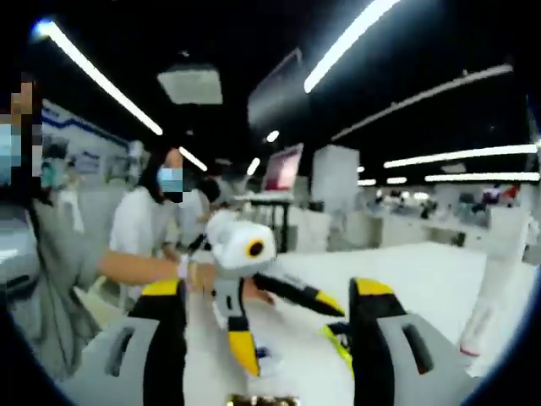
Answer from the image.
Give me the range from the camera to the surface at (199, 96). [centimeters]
The camera sees the surface at (199, 96) at a depth of 251.0 centimeters.

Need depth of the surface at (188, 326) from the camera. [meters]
From the viewpoint of this photo, the surface at (188, 326) is 0.191 meters away.

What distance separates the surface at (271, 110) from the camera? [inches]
From the viewpoint of this photo, the surface at (271, 110) is 34.7 inches away.

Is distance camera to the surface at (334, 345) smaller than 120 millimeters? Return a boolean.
False

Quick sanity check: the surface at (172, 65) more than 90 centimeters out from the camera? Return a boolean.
True

